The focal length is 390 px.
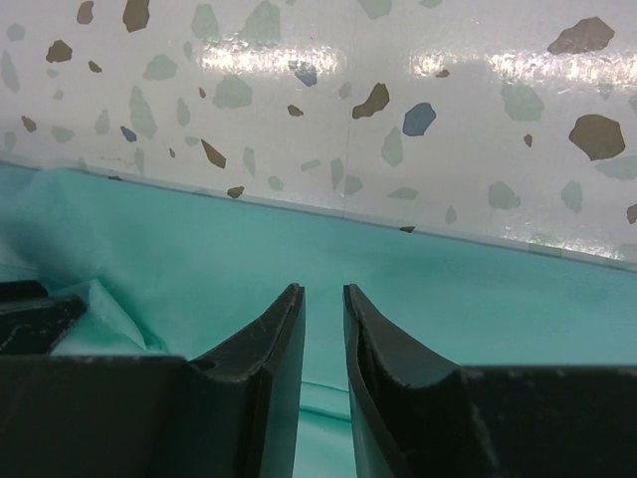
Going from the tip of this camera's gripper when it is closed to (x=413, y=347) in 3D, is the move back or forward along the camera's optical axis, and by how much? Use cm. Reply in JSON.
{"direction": "back", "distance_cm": 6.3}

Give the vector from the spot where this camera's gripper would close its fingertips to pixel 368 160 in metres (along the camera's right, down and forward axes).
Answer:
(0.021, -0.058, 0.036)

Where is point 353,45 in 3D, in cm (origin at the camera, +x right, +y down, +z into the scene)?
(1.2, -8.7, 16.9)

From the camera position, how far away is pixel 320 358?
226mm

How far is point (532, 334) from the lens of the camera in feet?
0.63

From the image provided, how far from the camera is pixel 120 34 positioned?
19.8 cm

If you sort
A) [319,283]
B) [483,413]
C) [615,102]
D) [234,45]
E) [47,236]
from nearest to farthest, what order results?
[483,413] → [615,102] → [234,45] → [319,283] → [47,236]

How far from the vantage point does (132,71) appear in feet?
0.67

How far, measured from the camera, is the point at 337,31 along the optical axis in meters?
0.17

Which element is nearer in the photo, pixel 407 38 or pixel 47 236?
pixel 407 38

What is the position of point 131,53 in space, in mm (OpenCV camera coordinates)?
(-101, -99, 200)

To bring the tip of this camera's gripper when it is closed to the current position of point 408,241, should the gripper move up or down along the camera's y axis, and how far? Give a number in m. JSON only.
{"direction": "up", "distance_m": 0.020}

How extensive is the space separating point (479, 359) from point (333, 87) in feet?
0.51

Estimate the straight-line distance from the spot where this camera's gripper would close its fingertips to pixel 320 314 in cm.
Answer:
7.1

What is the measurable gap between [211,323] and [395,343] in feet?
0.57

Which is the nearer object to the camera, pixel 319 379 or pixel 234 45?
pixel 234 45

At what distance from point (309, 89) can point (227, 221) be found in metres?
0.08

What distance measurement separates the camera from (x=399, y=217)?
190mm

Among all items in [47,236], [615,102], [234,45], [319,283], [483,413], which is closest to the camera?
[483,413]

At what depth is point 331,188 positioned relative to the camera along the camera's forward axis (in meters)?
0.20

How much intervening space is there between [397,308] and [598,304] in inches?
3.63

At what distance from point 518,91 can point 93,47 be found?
0.21 metres

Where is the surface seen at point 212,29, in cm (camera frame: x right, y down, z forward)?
(-5.4, -10.2, 18.4)

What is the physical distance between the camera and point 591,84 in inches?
5.90

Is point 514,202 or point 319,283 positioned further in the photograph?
point 319,283

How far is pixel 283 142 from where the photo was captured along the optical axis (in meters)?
0.19

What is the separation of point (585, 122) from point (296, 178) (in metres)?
0.13
